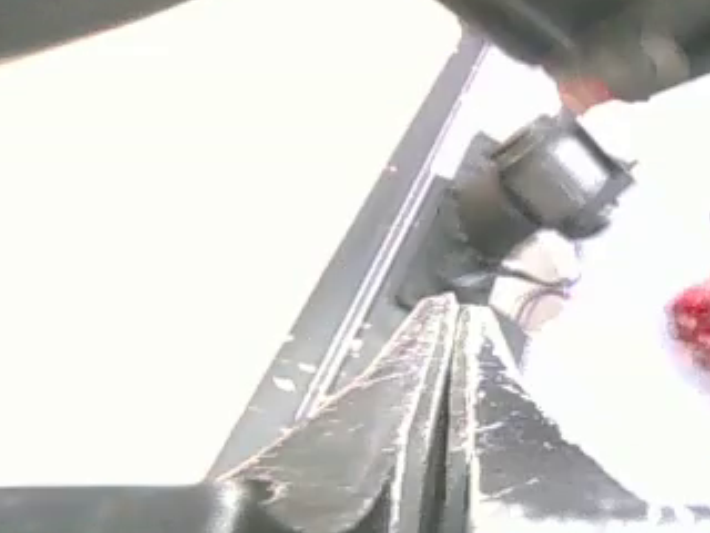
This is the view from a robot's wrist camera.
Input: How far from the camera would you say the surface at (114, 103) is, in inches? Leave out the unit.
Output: 20.8
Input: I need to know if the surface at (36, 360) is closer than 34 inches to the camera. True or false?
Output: true
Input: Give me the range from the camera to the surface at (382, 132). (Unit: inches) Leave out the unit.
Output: 25.7
